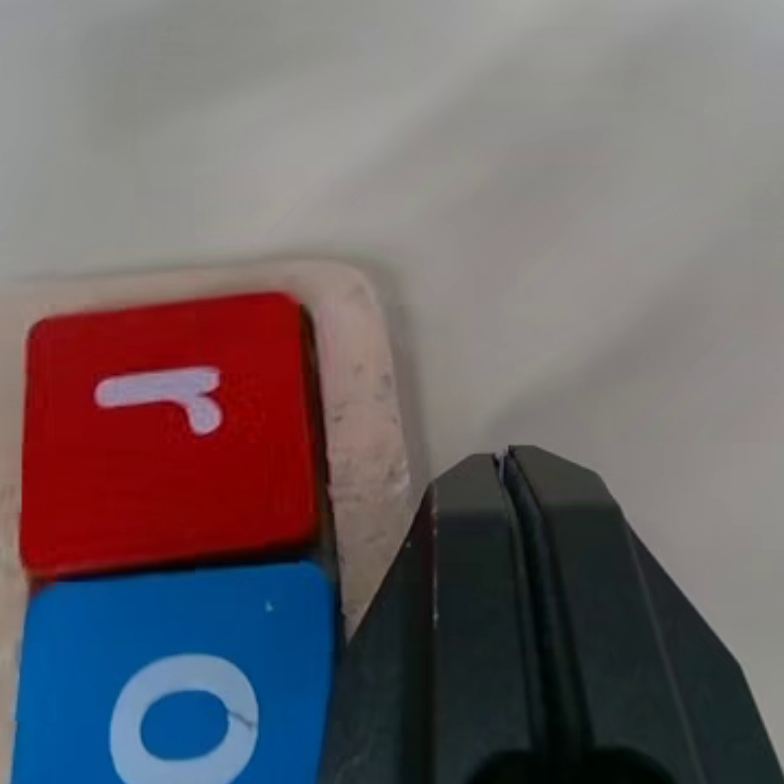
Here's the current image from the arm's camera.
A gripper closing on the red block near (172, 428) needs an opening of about 1.3 inches.
